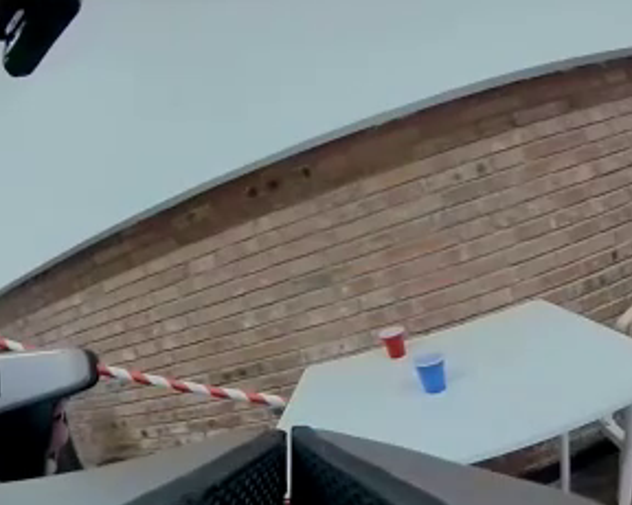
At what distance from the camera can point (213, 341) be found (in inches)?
43.25

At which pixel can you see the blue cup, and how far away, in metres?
(433, 376), 0.636 metres

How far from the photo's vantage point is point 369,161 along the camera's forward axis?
1.055m

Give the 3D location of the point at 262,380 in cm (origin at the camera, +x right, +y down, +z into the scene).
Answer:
(-18.3, 44.9, 110.0)

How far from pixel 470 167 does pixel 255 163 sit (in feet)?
2.284

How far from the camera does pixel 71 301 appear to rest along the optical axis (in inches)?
43.64

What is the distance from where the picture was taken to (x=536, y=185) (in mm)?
1039

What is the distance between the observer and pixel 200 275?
3.572 feet

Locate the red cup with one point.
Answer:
(396, 343)

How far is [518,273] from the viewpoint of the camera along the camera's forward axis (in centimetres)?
105.4

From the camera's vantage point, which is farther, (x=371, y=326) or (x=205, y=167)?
(x=371, y=326)

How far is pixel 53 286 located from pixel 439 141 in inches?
61.25

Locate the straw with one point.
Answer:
[159, 380]

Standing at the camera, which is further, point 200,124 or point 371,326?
point 371,326

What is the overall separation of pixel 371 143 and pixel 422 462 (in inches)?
42.01

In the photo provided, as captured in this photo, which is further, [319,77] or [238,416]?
[238,416]

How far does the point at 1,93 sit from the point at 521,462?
2.396 metres

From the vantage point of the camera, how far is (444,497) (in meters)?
0.062

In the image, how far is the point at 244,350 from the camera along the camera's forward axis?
1097mm

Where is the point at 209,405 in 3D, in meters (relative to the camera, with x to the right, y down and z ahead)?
(-0.386, 0.565, 1.115)
